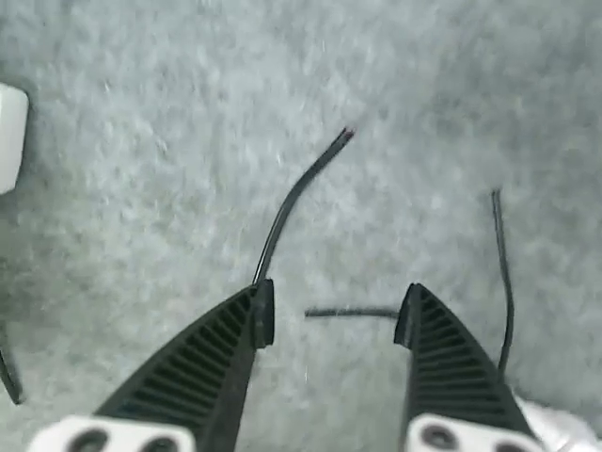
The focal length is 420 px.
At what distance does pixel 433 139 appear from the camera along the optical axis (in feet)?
0.655

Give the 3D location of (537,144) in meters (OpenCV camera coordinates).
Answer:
(0.107, -0.039, 0.201)

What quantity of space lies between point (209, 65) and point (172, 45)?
1.7 cm

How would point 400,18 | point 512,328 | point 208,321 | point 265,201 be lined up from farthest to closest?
point 512,328
point 265,201
point 400,18
point 208,321

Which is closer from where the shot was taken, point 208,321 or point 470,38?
point 208,321

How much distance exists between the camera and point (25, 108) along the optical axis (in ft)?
0.633

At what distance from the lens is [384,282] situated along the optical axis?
225 millimetres

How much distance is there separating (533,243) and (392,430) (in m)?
0.140

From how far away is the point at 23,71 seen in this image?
18.7 centimetres

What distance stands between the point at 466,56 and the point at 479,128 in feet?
0.107

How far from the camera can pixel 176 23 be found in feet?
0.597

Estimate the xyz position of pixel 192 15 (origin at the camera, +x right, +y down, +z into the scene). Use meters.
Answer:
(-0.050, -0.090, 0.181)

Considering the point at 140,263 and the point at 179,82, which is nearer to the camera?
the point at 179,82

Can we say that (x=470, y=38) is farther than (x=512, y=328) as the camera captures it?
No

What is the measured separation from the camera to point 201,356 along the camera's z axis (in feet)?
0.313

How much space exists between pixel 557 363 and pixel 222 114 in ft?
0.748

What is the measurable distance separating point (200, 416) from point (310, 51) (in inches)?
6.13

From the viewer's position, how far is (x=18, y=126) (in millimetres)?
194

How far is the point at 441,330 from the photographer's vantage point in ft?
0.351

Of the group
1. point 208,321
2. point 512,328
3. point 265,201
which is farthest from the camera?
point 512,328

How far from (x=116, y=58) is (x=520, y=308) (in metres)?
0.235

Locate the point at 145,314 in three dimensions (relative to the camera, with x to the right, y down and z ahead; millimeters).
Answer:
(-90, 48, 230)

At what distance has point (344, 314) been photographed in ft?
0.754
